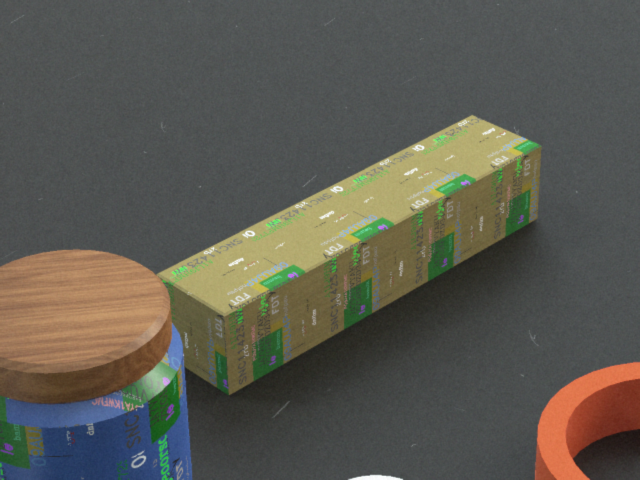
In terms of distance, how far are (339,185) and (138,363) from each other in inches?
9.21

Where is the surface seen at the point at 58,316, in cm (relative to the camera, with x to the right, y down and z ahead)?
(-8.0, 2.3, 53.8)

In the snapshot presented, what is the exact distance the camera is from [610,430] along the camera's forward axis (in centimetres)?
66.1

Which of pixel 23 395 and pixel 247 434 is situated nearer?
pixel 23 395

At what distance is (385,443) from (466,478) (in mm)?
36

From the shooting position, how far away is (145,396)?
534 millimetres

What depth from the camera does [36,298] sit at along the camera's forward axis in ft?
1.793

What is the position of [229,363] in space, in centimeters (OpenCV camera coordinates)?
(-3.5, 4.8, 67.9)

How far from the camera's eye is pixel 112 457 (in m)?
0.535

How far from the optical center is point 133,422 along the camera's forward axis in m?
0.533

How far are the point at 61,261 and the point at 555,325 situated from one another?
24.2 centimetres

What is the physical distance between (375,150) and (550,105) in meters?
0.100

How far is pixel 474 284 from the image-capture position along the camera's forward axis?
75.0 centimetres

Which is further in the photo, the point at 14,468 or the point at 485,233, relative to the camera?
the point at 485,233

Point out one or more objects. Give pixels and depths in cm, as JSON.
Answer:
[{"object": "box", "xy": [349, 250], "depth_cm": 70.5}]

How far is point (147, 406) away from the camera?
1.754 ft

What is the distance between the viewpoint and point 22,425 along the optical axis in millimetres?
525

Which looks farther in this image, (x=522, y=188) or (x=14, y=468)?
(x=522, y=188)
